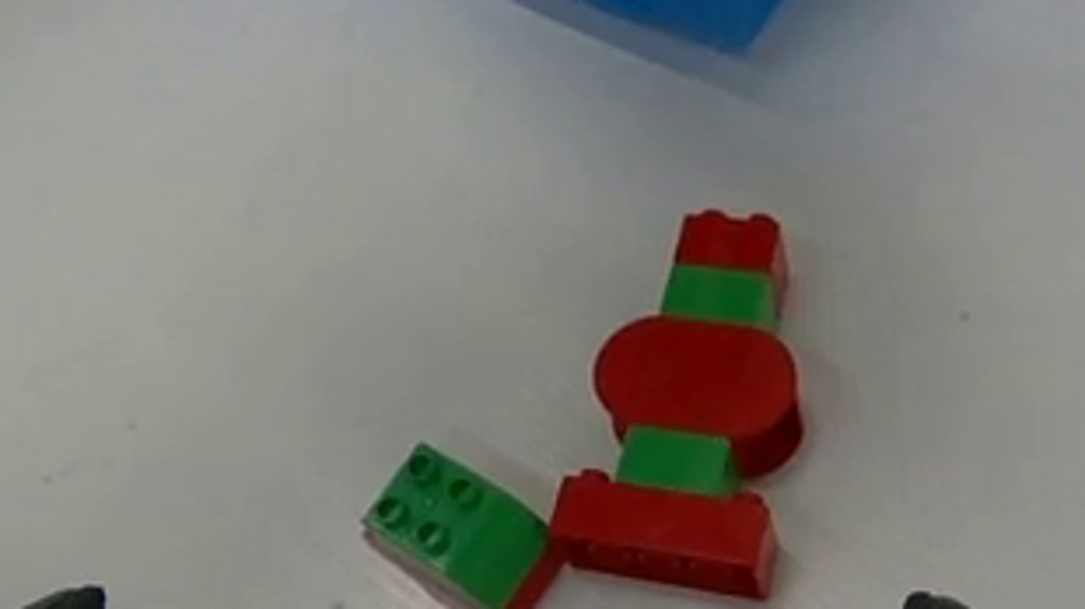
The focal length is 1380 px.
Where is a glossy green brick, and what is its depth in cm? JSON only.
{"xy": [666, 460], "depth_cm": 41.0}
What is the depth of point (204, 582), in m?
0.467
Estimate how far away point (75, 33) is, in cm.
59.9
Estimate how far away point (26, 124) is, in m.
0.583
